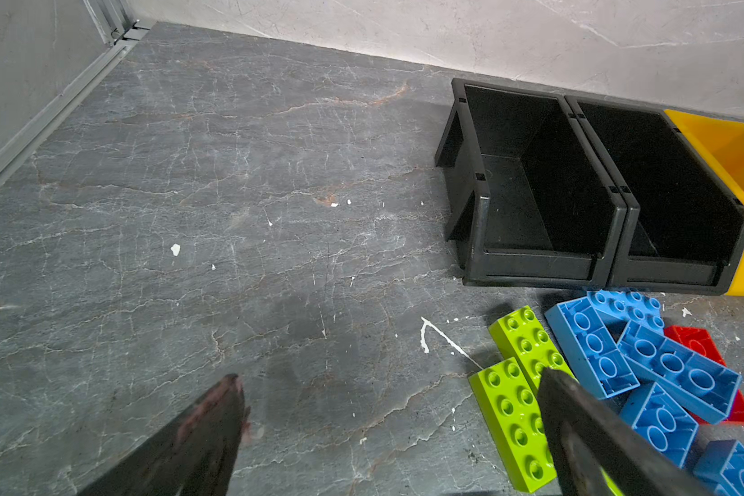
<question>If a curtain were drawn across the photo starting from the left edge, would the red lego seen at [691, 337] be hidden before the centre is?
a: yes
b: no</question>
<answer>b</answer>
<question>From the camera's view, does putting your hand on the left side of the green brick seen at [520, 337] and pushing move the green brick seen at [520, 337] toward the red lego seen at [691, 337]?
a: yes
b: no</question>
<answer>a</answer>
